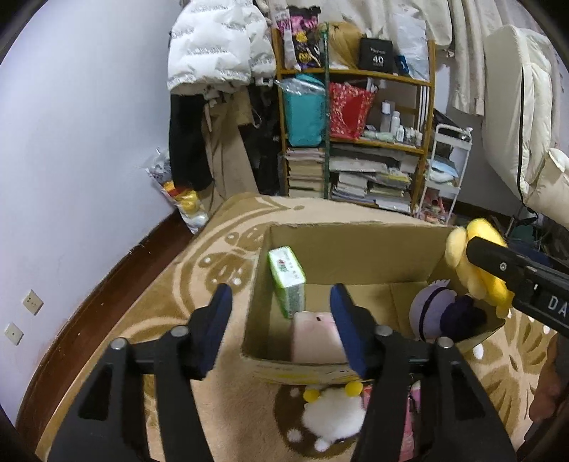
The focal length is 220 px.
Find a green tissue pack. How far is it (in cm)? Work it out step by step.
Pixel: (287, 275)
Edge pixels: (274, 285), (306, 278)
Span in the image = sqrt((306 - 274)^2 + (285 - 278)^2) = 33 px
True span: about 3.2 cm
Depth = focal length * true span / span in the image = 220 * 3.2 / 33 = 21.3 cm
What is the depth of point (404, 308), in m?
0.250
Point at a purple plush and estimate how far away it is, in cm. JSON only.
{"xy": [445, 313], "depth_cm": 17.3}
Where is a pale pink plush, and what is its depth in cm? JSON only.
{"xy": [313, 338], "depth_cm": 16.7}
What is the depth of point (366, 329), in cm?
7.8
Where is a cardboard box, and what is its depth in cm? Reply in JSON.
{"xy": [356, 245], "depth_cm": 24.0}
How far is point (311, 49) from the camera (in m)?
0.690
